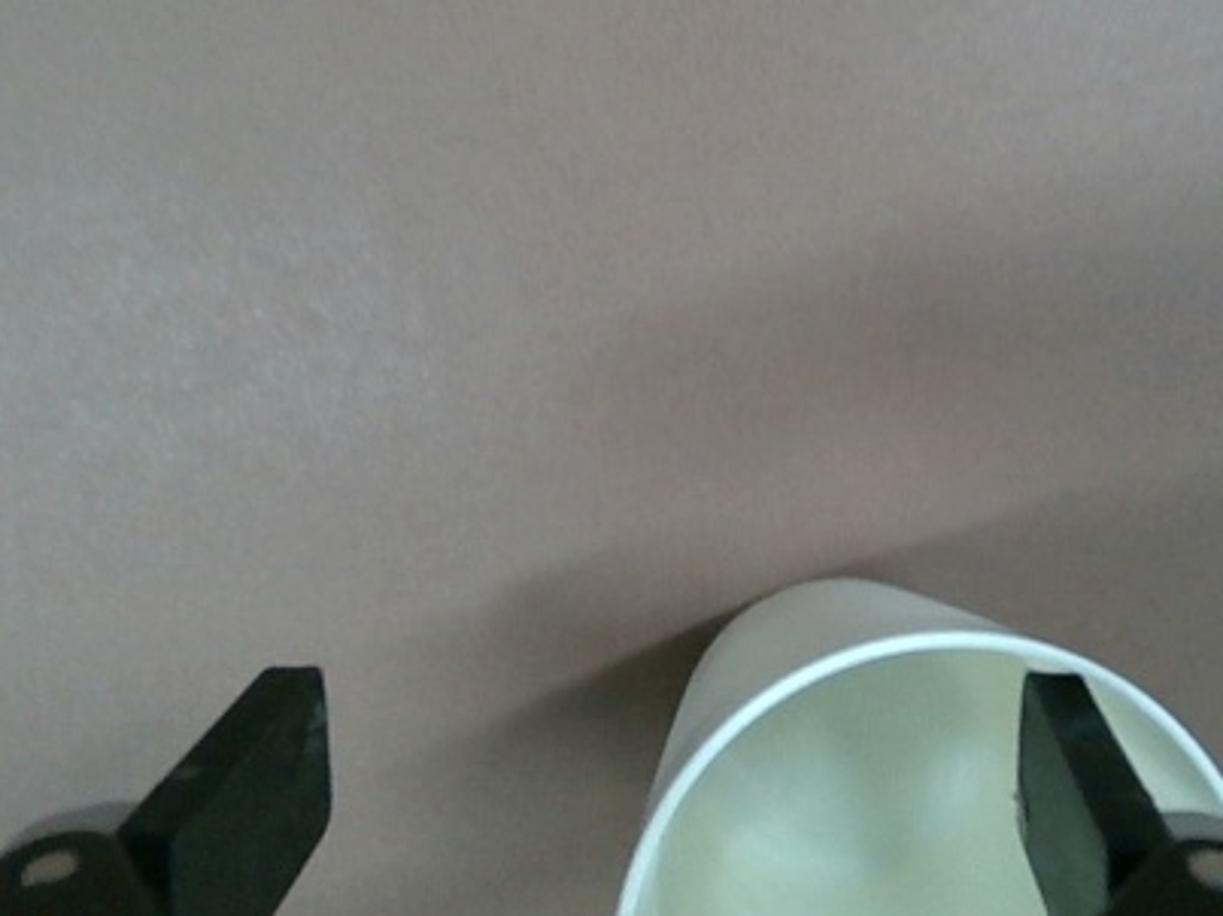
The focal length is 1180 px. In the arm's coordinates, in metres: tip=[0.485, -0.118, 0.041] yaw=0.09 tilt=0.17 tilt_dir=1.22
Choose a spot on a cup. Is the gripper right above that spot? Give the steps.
Cup: pixel (814, 853)
Where the gripper would land: (673, 736)
Gap right in the image: about 0.025 m
Gap up in the image: about -0.037 m
Image right, in the arm's axes = (cos(yaw), sin(yaw)) = (cos(0.09), sin(0.09)) = (0.996, 0.090)
Image up, in the arm's axes = (-sin(yaw), cos(yaw)) = (-0.090, 0.996)
Move = gap right * image right + gap up * image up = 0.025 * (0.996, 0.090) + (-0.037) * (-0.090, 0.996) = (0.028, -0.035) m
Goal = tip + move = (0.485, -0.118) + (0.028, -0.035) = (0.513, -0.153) m
Distance to move = sqrt(0.028^2 + (-0.035)^2) = 0.045 m
Lined up (within 0.02 m)? 0.045 >= 0.02, so no
